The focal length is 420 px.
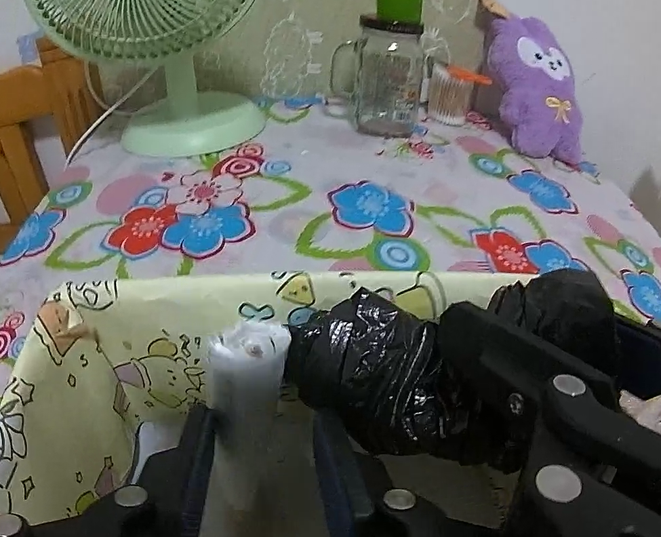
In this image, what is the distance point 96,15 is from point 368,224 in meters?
0.292

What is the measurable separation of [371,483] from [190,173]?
0.362 metres

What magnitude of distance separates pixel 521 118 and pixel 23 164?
0.732 metres

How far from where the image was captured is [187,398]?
16.3 cm

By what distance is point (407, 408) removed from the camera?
0.117m

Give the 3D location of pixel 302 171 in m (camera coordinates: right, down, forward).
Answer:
(-0.025, -0.094, 0.396)

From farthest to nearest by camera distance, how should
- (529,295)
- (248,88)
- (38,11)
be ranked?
1. (248,88)
2. (38,11)
3. (529,295)

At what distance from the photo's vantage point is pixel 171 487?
74mm

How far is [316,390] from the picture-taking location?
0.126 meters

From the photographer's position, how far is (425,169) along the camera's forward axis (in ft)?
1.377

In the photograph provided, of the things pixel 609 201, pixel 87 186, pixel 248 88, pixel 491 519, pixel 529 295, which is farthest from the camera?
pixel 248 88

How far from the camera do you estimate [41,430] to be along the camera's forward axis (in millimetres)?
100

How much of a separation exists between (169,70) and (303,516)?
443 millimetres

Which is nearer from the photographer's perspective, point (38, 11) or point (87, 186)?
point (38, 11)

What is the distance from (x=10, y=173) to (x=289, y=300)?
65.5 cm

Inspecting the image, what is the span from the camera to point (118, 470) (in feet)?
0.477

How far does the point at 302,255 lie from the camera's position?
0.301 meters

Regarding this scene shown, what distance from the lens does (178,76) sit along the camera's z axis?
0.409 metres

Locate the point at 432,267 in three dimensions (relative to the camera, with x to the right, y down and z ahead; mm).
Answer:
(76, -2, 304)

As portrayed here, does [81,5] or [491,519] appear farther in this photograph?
[81,5]

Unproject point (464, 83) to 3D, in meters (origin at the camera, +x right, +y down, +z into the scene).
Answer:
(0.181, -0.242, 0.489)

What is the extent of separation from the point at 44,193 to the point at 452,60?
2.221 feet

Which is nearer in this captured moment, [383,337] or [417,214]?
[383,337]
